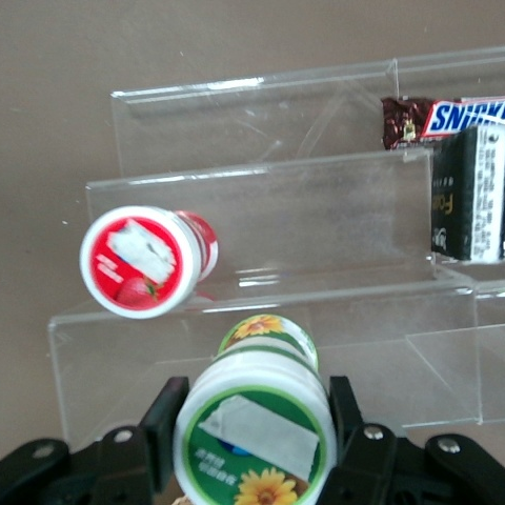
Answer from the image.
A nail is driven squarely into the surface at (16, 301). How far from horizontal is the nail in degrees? 90
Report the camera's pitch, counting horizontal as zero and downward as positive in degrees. 83
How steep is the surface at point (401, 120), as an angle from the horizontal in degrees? 21
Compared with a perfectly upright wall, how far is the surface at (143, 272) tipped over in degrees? 87
